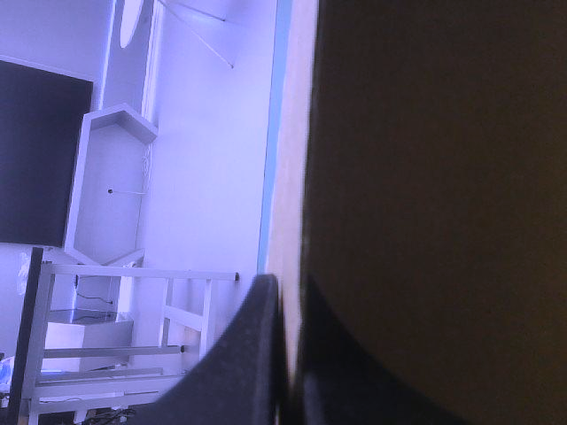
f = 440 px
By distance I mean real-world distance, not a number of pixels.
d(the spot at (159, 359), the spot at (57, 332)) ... 1.87 meters.
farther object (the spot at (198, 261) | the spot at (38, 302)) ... The spot at (198, 261).
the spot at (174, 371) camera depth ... 3.39 meters.
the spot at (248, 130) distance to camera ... 2.87 meters.
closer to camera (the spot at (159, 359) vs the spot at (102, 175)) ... The spot at (159, 359).
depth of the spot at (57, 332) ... 4.67 meters.
